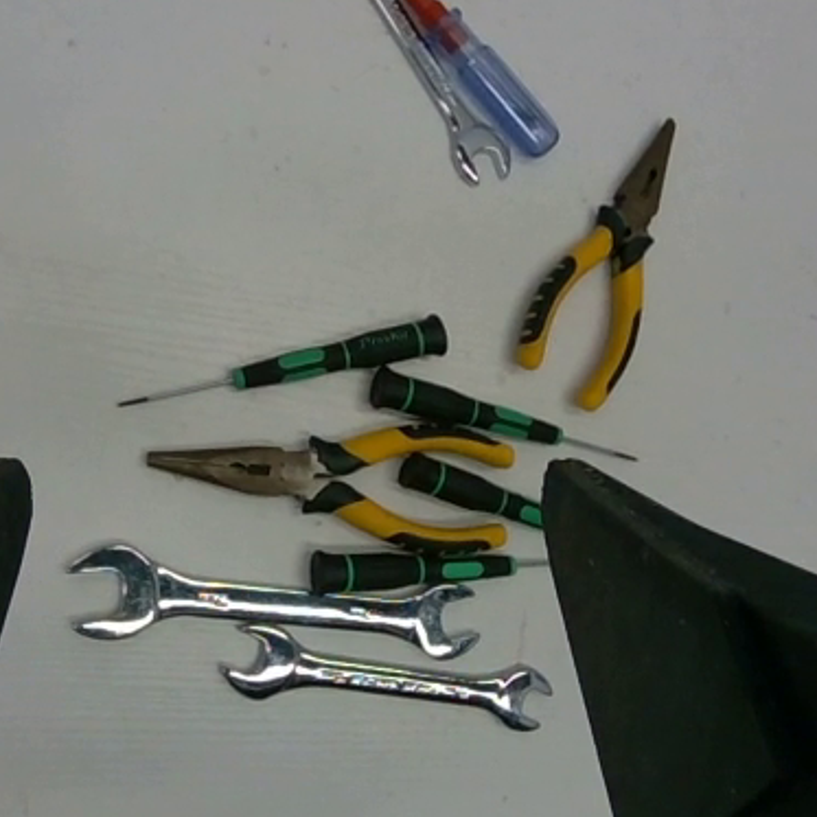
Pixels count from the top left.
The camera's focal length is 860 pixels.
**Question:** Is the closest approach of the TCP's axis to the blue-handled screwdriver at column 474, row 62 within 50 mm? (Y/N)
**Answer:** N.

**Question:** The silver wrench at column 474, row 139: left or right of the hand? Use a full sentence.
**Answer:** The lateral correction needed for the silver wrench at column 474, row 139 is to the right.

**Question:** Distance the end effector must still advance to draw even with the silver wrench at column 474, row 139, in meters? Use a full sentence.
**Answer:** The fingertips would draw even with the silver wrench at column 474, row 139 after a forward move of 0.270 m.

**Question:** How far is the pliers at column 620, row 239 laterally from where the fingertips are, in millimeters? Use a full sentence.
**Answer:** Measured left/right from the fingertips, the pliers at column 620, row 239 sits 157 mm to the right.

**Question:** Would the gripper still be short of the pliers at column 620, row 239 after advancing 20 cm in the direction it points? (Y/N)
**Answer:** Y.

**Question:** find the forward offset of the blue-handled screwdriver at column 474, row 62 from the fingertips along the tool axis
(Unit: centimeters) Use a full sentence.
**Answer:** Ignoring sideways offset, the blue-handled screwdriver at column 474, row 62 is ahead of the fingertips along the approach axis by 29.1 cm.

